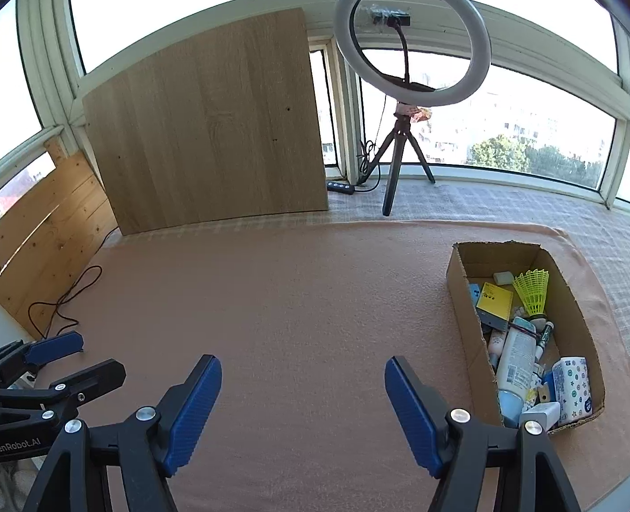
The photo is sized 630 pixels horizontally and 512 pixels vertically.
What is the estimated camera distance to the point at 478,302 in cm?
31.4

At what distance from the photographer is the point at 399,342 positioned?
312 mm

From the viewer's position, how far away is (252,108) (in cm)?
44.7

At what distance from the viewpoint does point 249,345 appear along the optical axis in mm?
335

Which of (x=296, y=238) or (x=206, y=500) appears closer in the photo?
(x=206, y=500)

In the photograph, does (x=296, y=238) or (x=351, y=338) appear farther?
(x=296, y=238)

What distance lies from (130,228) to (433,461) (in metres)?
0.765

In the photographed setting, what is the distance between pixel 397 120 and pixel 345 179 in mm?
204

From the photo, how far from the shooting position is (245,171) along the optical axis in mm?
515

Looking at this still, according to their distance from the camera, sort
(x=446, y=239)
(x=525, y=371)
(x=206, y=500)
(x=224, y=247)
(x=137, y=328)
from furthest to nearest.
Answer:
(x=224, y=247), (x=446, y=239), (x=137, y=328), (x=525, y=371), (x=206, y=500)

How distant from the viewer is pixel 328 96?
1.731 ft

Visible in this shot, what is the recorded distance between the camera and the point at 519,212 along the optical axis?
1.614 ft

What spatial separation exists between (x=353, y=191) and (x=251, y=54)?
357 millimetres

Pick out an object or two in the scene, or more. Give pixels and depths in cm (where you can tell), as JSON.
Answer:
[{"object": "yellow packet", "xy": [495, 297], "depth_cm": 31.9}, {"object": "white lotion bottle", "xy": [516, 356], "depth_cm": 23.2}, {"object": "wooden board", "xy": [212, 130], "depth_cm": 47.2}, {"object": "cardboard box", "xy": [465, 308], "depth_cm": 28.7}, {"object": "white charger", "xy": [541, 413]}, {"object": "yellow shuttlecock", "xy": [533, 292], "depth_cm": 28.4}]

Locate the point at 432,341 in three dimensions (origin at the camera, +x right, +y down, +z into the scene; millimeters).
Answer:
(147, 102, 305)

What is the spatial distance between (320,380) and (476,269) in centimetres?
27.2

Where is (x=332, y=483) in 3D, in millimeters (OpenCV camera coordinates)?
(21, 218, 199)

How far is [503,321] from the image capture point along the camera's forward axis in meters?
0.279
